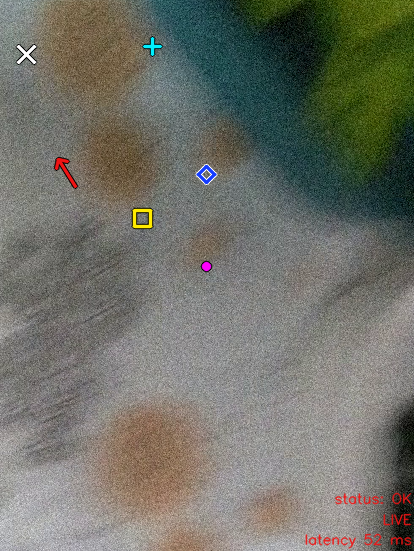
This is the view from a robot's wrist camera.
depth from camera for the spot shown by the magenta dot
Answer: Estimated at 9.4 in.
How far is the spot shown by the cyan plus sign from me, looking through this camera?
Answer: Close to 9.2 in.
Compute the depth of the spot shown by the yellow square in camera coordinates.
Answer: It's 9.1 in away.
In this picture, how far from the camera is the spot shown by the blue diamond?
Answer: Approximately 9.4 in.
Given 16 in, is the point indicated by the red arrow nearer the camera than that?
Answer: Yes
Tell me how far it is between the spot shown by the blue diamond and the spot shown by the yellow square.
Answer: Straight line: 1.1 in.
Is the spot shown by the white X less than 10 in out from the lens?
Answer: Yes
